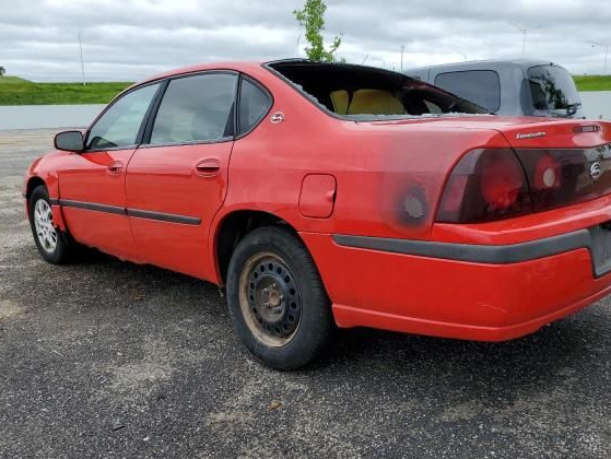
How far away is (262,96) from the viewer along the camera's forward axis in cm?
298

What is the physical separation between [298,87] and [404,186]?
3.10 ft

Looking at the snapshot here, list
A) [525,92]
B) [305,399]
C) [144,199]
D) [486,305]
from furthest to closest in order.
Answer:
1. [525,92]
2. [144,199]
3. [305,399]
4. [486,305]

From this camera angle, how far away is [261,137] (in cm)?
288

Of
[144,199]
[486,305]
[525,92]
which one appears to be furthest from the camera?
[525,92]

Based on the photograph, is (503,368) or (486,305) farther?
(503,368)

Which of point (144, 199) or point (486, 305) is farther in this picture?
point (144, 199)

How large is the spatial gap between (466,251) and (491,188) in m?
0.26

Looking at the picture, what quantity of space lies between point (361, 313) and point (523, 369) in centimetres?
96

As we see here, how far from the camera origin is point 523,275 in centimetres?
212

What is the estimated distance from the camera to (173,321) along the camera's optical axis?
144 inches

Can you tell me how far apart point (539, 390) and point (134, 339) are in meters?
2.18

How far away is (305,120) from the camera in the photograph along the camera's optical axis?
271cm

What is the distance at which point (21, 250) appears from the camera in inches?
219

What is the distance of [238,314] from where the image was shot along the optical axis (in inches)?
121

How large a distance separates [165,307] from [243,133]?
1492mm

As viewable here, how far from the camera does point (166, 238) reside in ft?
11.3

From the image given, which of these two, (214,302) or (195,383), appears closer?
(195,383)

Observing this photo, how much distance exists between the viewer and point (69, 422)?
2.50m

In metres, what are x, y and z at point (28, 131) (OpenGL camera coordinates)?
(-17.21, 6.10, -36.45)

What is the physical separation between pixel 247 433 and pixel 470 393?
1.02m

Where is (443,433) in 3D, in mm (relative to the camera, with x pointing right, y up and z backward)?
(551, -815, -2319)

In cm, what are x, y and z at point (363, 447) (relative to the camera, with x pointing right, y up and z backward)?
(22, -84, -225)
